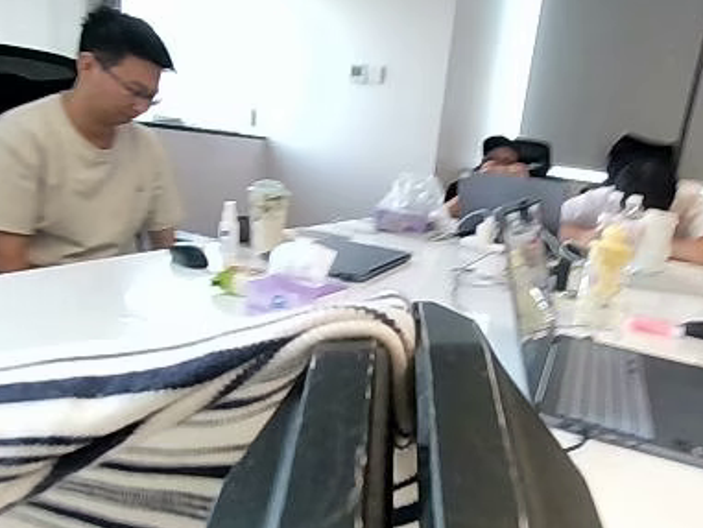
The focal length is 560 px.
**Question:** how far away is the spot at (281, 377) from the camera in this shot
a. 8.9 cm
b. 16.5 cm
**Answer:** a. 8.9 cm

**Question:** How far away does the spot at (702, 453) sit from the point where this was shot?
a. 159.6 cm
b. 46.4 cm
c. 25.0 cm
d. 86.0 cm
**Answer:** b. 46.4 cm

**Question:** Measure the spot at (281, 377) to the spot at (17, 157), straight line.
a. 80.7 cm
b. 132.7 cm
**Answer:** b. 132.7 cm

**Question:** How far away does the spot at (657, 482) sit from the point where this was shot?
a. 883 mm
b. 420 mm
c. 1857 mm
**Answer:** b. 420 mm

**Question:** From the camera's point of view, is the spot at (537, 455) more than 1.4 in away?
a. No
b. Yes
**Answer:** b. Yes

